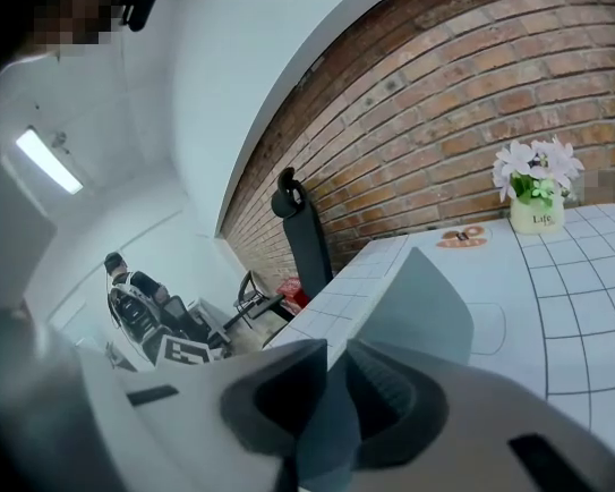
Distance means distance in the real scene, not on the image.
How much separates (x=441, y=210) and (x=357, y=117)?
1.348 ft

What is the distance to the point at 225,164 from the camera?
103.4 cm

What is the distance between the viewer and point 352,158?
571 millimetres

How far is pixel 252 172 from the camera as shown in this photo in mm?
1132

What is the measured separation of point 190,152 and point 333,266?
1837 mm

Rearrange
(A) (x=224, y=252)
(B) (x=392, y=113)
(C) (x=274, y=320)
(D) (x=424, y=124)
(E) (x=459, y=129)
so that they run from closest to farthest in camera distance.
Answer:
1. (E) (x=459, y=129)
2. (D) (x=424, y=124)
3. (B) (x=392, y=113)
4. (C) (x=274, y=320)
5. (A) (x=224, y=252)

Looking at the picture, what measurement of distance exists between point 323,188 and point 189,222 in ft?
9.673

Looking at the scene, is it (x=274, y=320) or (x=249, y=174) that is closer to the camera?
(x=249, y=174)

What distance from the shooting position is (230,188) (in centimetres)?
127.8

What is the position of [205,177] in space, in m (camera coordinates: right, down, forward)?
(-0.988, -0.652, 1.503)

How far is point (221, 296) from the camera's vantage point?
9.180 ft

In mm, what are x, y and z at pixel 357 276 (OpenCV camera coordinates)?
(141, 86, 465)

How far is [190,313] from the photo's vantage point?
2.448 metres

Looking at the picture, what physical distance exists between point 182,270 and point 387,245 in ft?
10.441

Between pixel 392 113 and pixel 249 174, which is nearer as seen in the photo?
pixel 392 113

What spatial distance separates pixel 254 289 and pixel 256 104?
2.222 m

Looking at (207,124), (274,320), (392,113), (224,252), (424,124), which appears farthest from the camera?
(224,252)

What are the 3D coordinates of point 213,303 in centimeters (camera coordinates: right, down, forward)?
(-163.9, 95.6, 272.8)

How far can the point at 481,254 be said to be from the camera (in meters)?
0.235

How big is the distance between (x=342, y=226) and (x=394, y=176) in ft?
1.122

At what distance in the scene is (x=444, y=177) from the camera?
0.377 meters

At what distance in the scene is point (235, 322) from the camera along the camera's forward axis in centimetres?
268.6

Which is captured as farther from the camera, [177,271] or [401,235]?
[177,271]
